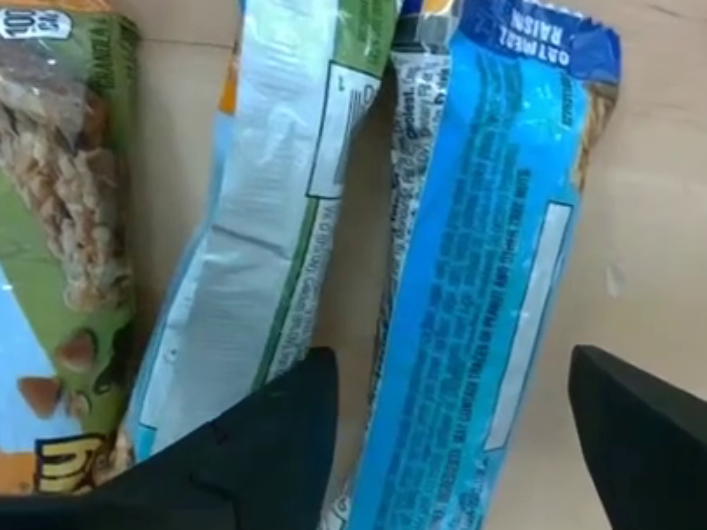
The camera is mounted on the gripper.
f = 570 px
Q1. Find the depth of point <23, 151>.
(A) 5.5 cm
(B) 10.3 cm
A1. B

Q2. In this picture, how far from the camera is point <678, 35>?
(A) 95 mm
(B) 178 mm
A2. A

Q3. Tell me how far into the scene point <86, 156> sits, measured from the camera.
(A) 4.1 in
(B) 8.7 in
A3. A

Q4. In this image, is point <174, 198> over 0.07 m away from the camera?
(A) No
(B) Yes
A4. B

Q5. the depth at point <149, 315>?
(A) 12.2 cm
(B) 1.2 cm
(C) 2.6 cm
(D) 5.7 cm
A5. A

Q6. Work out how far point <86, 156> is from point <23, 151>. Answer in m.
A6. 0.010 m.

